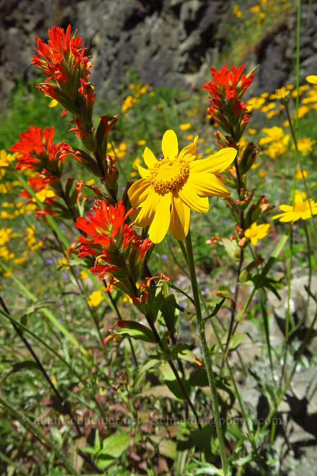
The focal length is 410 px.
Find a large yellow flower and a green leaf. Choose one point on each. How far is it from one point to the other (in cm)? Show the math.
Large yellow flower: pixel (176, 186), depth: about 16.4 cm
Green leaf: pixel (134, 330), depth: about 20.5 cm
Difference in the image plane: about 6.9 cm
Depth difference = 20.5 - 16.4 = 4.1 cm
Total distance = sqrt(difference in the image plane^2 + depth difference^2) = sqrt(6.9^2 + 4.1^2) = 8.0 cm
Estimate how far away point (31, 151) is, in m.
0.254
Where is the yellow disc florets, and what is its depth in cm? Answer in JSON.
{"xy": [168, 174], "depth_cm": 16.4}
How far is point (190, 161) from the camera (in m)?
0.168
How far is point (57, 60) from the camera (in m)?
0.177
